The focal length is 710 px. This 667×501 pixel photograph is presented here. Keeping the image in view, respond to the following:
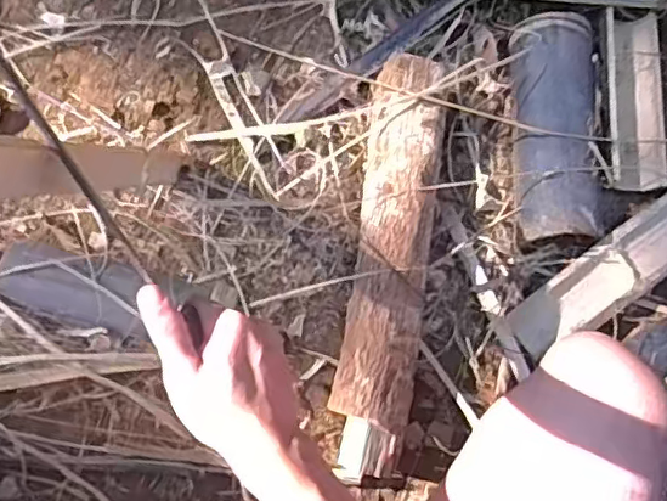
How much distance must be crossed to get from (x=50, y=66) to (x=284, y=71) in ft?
0.861

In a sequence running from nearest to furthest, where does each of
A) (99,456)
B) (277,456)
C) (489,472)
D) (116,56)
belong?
(277,456), (489,472), (99,456), (116,56)

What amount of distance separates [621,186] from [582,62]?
0.143m

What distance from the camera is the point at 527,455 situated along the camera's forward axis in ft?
1.690

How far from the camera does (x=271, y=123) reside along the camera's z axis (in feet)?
2.518

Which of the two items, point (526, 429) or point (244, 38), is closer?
point (526, 429)

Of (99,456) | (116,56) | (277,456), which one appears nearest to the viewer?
(277,456)

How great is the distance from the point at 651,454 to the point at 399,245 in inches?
12.04

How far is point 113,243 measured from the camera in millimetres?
759

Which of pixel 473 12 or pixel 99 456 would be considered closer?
pixel 99 456

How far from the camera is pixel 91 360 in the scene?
71.8 centimetres

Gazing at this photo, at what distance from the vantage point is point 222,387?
450mm

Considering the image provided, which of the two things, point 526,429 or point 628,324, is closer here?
point 526,429

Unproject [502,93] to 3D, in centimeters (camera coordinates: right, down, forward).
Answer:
(19.2, -17.9, 80.7)

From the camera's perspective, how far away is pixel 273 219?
76.7 cm

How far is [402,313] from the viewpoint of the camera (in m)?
0.700

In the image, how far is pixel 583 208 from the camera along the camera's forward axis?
2.419 ft

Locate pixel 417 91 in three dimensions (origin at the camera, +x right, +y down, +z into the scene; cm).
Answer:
(8.8, -16.6, 74.2)

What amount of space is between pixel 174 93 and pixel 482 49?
0.358 m

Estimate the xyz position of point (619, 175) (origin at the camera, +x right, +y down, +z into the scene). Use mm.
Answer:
(302, -79, 751)

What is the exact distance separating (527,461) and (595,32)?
52.0cm

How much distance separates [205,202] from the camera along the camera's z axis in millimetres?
765

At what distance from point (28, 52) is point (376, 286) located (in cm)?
47.0
